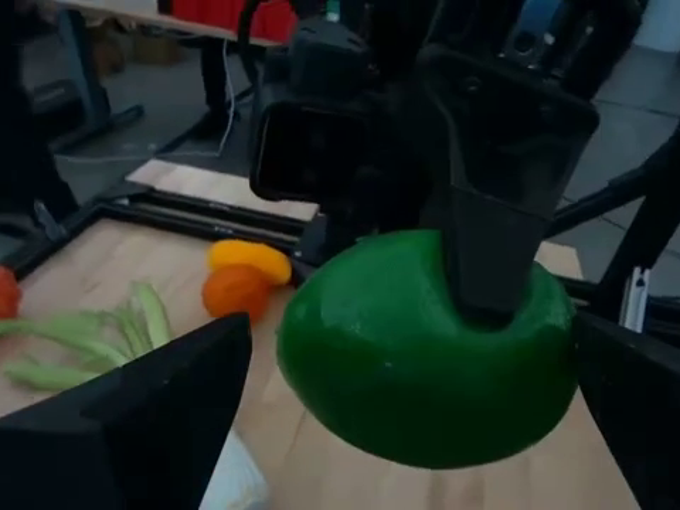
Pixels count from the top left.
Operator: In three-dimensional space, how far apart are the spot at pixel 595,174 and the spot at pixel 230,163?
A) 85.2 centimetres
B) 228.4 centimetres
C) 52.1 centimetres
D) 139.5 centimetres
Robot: B) 228.4 centimetres
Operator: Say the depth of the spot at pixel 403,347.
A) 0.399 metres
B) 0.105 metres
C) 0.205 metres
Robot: B) 0.105 metres
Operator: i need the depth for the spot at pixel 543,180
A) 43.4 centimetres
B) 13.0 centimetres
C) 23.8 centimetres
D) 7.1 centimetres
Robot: B) 13.0 centimetres
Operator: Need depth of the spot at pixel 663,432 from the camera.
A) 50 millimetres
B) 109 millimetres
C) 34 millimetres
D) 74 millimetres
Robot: D) 74 millimetres
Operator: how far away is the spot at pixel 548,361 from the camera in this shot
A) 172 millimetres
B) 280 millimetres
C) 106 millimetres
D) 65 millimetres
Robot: C) 106 millimetres
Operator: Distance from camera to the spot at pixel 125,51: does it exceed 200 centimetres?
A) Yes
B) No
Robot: A) Yes
